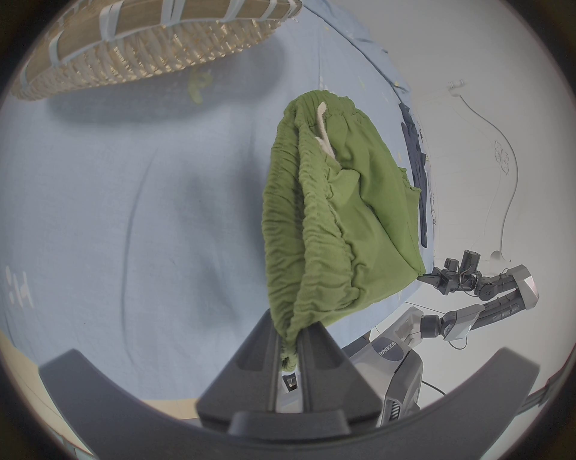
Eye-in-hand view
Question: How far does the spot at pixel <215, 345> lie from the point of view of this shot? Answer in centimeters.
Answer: Somewhere near 9.3 cm.

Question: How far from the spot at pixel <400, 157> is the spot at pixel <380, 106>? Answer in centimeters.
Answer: My estimate is 16.1 cm.

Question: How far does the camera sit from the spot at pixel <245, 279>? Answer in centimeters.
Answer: 11.4 cm.

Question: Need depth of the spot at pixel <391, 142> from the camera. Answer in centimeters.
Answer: About 33.4 cm.

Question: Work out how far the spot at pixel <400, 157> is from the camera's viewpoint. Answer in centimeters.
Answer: About 37.2 cm from the camera.

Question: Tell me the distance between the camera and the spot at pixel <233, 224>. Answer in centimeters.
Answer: Somewhere near 11.1 cm.

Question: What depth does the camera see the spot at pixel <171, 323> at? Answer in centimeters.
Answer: Around 7.9 cm.

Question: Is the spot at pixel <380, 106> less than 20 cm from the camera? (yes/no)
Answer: No.

